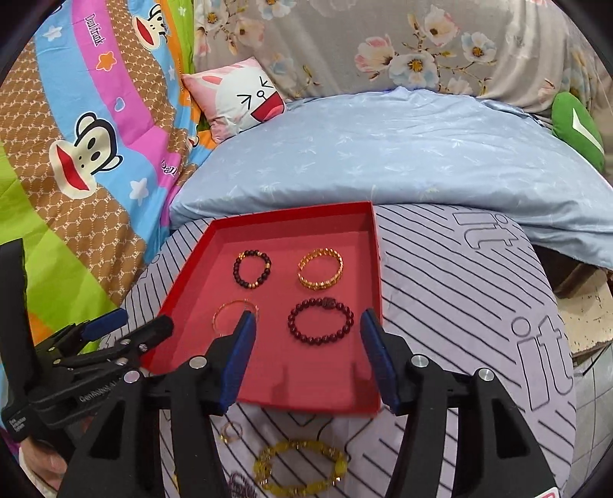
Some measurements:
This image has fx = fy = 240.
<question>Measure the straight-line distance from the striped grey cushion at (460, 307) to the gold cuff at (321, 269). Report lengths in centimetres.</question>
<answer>16.9cm.</answer>
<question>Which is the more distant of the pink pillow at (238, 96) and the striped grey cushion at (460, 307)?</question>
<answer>The pink pillow.</answer>
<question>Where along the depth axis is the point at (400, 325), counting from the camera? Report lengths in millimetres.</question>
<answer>214mm.</answer>
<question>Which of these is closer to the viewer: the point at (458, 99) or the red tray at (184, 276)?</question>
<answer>The red tray at (184, 276).</answer>
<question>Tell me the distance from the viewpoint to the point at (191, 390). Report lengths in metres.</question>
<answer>0.061m.</answer>
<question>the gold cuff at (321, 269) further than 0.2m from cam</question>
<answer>Yes.</answer>
